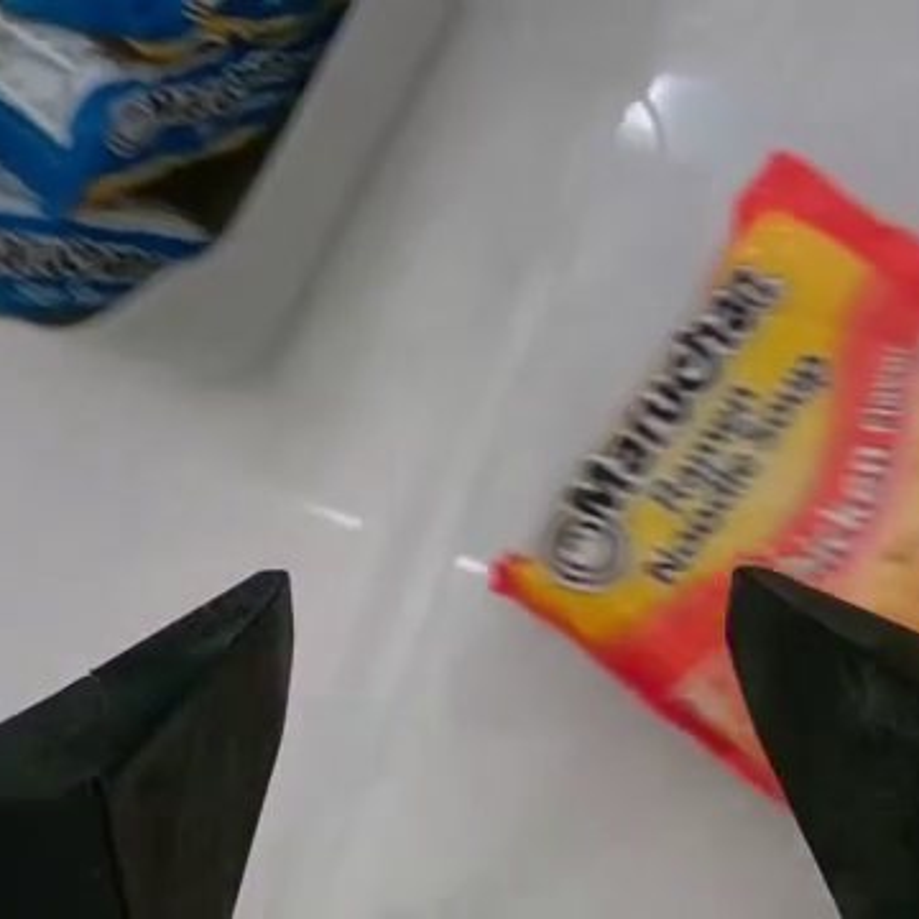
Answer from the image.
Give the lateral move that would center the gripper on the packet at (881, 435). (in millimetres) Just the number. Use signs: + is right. +99
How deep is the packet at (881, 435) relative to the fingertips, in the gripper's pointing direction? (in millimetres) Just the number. 96
